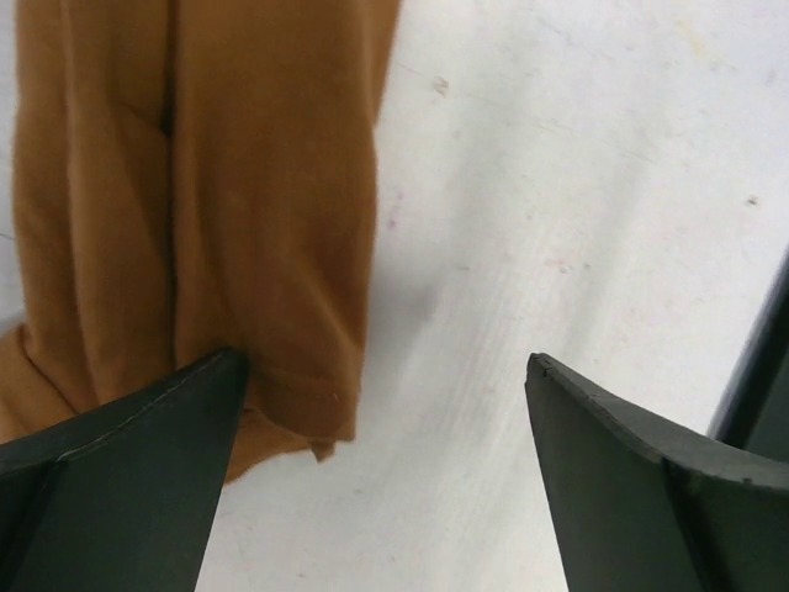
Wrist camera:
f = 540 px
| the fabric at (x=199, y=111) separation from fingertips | 8 cm |
